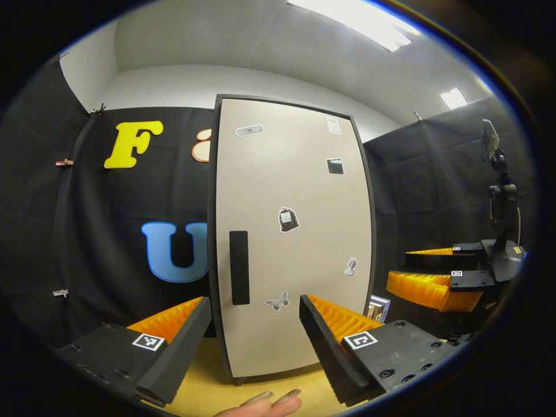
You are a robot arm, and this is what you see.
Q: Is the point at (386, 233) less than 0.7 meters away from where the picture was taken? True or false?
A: False.
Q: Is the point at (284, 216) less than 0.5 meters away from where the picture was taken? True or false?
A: True.
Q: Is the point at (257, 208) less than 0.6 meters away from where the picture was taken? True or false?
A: True.
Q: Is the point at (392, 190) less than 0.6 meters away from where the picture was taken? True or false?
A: False.
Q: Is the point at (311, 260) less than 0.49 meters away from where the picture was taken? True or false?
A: True.
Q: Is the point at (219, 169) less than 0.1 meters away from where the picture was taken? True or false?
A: False.
